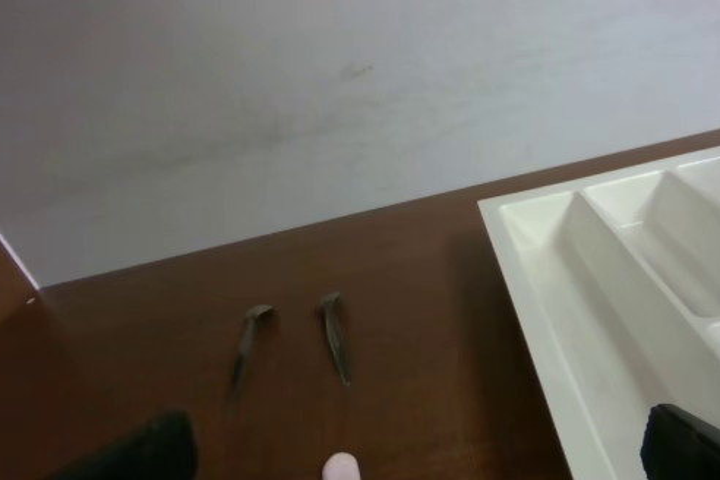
1. Could you tell me how far to the left or right the slim metal utensil at x=328, y=302 is from the fingers?
left 9.1 cm
2. What is the depth gap between the gripper fingertips and the slim metal utensil at x=328, y=302, along the approach direction only?
32.3 cm
